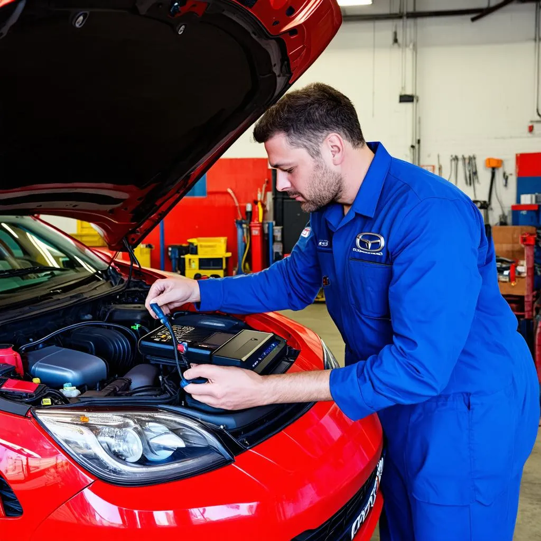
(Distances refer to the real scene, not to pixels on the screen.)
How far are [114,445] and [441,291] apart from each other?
767 mm

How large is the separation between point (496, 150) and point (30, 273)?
6994 millimetres

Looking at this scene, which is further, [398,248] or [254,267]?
[254,267]

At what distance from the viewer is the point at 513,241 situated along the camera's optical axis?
5.63 meters

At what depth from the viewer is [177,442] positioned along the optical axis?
1.09 m

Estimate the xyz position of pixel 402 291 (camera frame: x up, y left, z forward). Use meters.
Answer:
(-0.05, -0.29, 1.08)

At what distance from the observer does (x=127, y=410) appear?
3.64 ft

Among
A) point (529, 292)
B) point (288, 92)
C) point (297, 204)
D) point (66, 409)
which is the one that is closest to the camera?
point (66, 409)

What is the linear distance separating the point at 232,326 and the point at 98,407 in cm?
70

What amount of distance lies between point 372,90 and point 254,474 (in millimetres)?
7244

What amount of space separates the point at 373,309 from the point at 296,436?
371 millimetres

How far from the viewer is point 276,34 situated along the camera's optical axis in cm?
115

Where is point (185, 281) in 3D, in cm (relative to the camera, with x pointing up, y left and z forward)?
(-4, 30, 173)

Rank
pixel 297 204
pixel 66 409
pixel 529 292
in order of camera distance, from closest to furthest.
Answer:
pixel 66 409 < pixel 529 292 < pixel 297 204

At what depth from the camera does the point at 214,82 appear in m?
1.33

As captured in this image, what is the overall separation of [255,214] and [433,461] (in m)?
5.99

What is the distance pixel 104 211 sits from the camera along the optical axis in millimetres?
1917

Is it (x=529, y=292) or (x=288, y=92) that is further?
(x=529, y=292)

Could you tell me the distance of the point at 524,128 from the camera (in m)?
7.08

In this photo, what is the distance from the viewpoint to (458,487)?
3.96 ft

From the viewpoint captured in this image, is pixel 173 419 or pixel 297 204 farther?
pixel 297 204

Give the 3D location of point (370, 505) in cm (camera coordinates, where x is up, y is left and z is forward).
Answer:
(-64, -27, 133)

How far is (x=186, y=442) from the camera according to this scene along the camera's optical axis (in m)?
1.09
